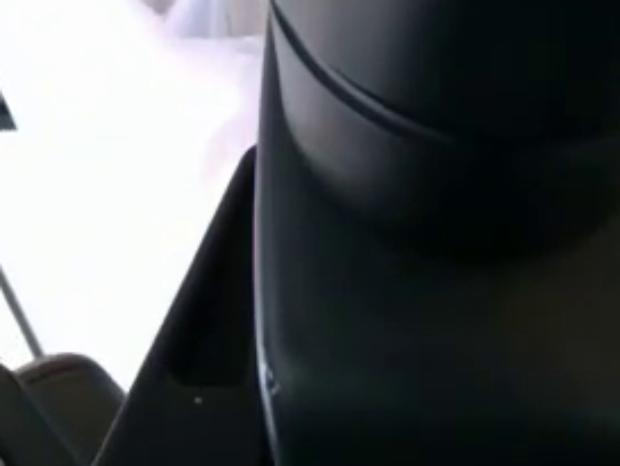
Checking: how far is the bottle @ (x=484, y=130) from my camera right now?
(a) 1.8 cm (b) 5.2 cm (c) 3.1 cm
b
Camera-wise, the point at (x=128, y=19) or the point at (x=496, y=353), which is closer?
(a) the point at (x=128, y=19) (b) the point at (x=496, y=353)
b
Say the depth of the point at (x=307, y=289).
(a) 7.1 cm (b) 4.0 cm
a
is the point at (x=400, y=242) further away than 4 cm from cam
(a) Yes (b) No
a
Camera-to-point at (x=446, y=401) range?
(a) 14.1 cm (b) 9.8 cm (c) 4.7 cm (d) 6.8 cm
d
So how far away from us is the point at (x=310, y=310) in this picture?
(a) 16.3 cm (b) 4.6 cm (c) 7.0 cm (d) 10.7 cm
c
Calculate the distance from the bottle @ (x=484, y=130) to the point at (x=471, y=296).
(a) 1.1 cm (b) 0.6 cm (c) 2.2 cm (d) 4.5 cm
c
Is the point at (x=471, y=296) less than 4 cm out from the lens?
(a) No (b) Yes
a
